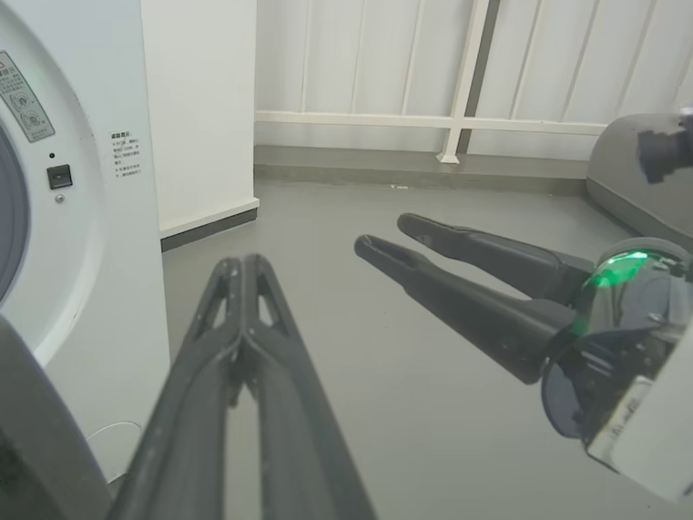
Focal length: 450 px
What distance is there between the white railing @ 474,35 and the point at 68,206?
Looks like 1.70 meters.
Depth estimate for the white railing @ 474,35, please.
Estimated at 1.72 meters.
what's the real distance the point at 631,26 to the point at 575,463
The distance is about 1.64 meters.
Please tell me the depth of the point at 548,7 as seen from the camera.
About 1.71 meters.
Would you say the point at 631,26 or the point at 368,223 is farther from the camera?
Probably the point at 631,26.
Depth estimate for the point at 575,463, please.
Close to 0.81 meters.
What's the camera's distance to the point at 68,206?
About 0.41 meters.
